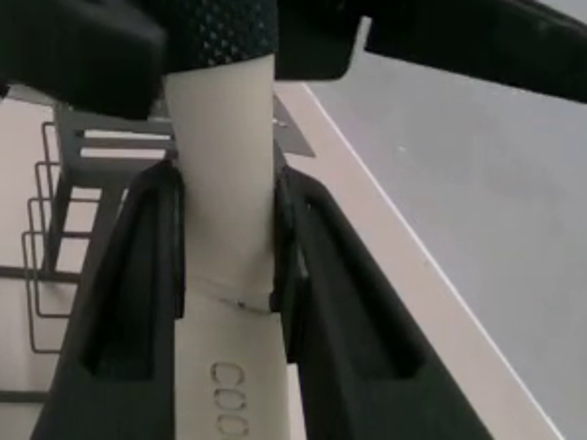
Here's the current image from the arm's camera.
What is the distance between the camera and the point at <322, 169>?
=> Close to 74.3 cm.
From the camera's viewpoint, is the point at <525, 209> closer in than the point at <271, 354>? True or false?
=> false
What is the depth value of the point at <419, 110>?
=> Around 92.0 cm.
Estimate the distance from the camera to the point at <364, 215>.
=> That's 70.6 cm.
